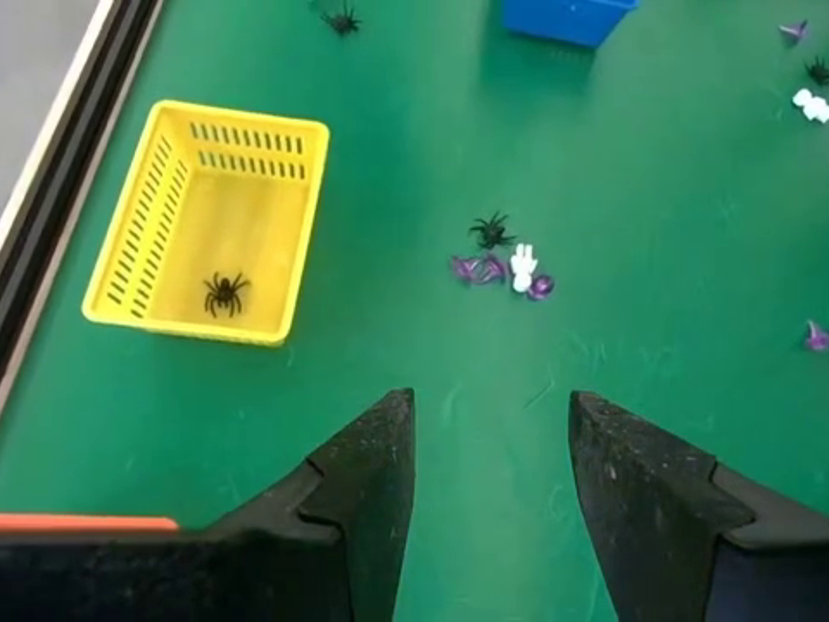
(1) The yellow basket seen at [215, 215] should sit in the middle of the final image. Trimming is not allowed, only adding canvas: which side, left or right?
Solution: Left
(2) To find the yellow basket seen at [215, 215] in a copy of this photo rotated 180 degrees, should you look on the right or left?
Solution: Right
